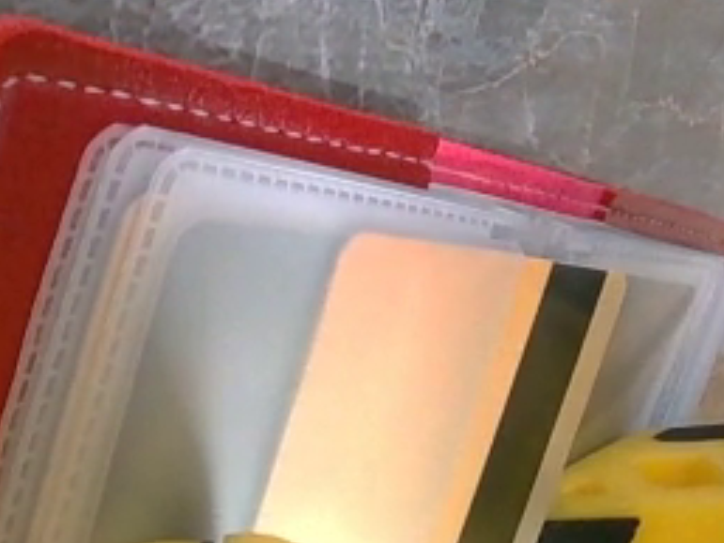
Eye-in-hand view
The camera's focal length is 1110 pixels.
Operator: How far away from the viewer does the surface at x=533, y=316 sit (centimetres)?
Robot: approximately 13.1 centimetres
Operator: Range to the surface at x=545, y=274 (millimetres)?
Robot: approximately 130 millimetres
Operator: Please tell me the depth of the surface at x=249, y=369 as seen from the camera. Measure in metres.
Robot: approximately 0.094 metres
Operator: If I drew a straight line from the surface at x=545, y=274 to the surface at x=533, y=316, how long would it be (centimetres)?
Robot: approximately 0.5 centimetres
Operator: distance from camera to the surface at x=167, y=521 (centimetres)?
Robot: approximately 9.3 centimetres
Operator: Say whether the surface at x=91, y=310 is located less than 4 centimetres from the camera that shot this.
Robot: no
